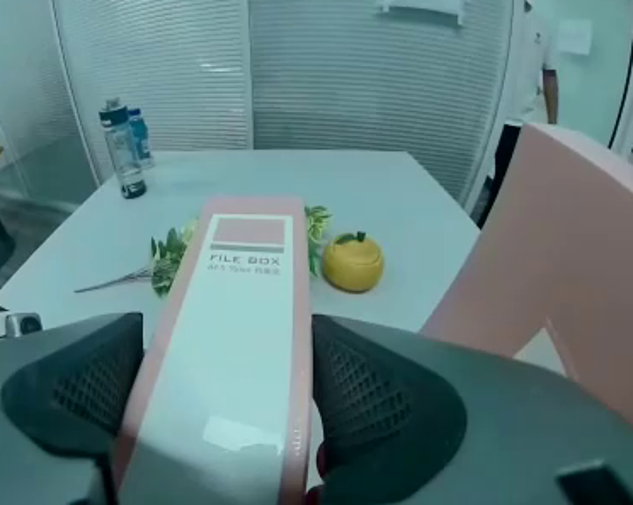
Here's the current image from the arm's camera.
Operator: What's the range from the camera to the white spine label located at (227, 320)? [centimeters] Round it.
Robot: Around 10 centimeters.
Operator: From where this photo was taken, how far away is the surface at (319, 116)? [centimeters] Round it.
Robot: Around 103 centimeters.
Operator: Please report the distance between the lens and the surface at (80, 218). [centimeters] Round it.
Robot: Around 45 centimeters.
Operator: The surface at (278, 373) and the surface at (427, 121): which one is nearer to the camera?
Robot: The surface at (278, 373).
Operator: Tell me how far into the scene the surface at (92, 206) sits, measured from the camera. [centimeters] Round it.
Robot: Around 49 centimeters.
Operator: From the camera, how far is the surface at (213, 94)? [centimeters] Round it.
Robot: Around 93 centimeters.
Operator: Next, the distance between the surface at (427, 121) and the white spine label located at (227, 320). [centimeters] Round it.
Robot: Around 124 centimeters.
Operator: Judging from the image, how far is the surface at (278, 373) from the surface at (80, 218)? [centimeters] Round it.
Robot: Around 67 centimeters.
